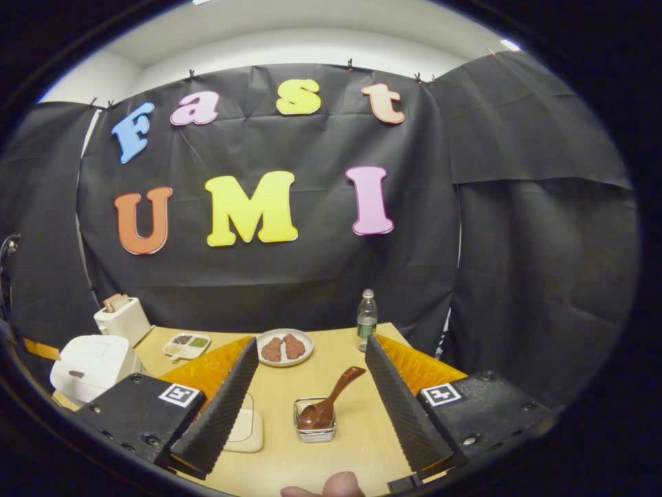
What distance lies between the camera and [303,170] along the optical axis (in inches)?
33.39

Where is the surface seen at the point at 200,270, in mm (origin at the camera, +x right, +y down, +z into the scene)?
(-521, 97, 773)

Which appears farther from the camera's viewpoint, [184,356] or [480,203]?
[480,203]

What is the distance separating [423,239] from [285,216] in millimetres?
606

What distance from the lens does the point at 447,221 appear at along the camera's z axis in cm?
93.6

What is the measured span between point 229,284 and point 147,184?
620 millimetres

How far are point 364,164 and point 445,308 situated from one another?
2.822 feet

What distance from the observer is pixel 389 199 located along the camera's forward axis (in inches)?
35.11

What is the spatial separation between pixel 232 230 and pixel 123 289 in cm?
64.8

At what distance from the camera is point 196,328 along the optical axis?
2.523 ft

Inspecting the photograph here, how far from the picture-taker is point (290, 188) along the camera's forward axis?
84.2 cm

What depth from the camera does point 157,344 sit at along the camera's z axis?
1.815 ft

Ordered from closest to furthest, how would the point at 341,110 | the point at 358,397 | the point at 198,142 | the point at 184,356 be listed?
the point at 358,397 → the point at 184,356 → the point at 198,142 → the point at 341,110

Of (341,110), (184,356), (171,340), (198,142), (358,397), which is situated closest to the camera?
(358,397)

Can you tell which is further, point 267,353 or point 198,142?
point 198,142

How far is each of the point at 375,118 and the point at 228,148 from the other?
699 millimetres

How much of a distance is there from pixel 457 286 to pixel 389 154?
0.763 metres

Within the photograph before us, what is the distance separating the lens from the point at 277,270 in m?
0.836

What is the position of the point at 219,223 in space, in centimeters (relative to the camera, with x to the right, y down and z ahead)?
(-43.7, -11.6, 79.2)

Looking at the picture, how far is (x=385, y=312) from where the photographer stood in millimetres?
928

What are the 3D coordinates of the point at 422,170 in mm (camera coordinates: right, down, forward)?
(436, -414, 920)

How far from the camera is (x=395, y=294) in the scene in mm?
929
